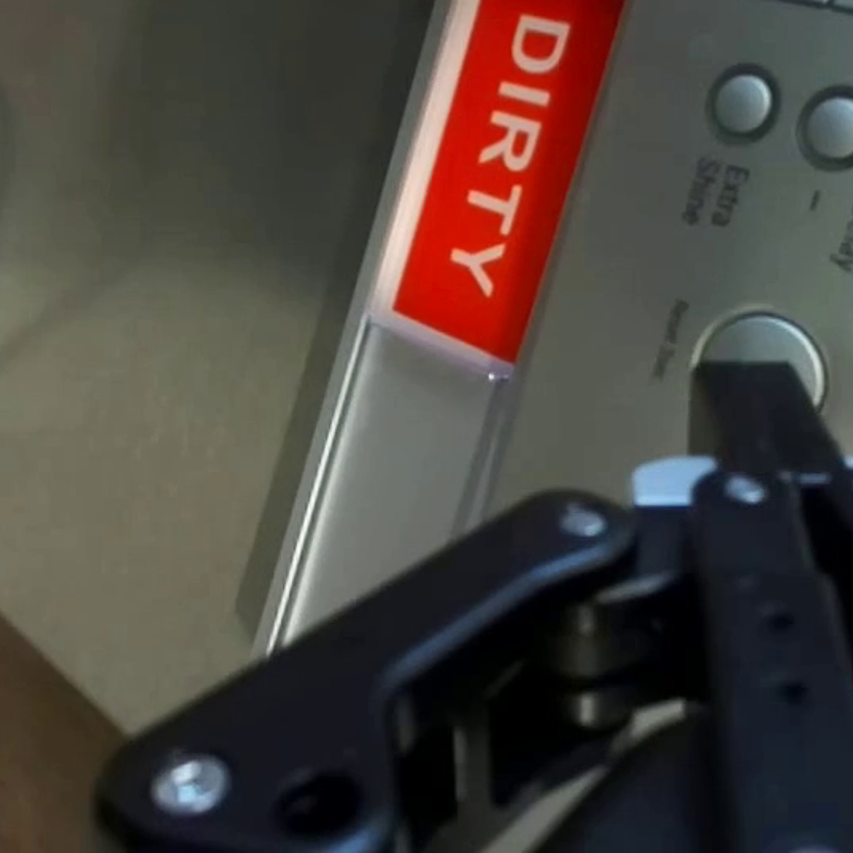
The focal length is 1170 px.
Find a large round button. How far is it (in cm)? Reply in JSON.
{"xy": [783, 339], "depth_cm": 19.0}
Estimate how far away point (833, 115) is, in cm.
18.6
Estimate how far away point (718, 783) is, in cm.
7.8
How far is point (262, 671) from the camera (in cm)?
9.8
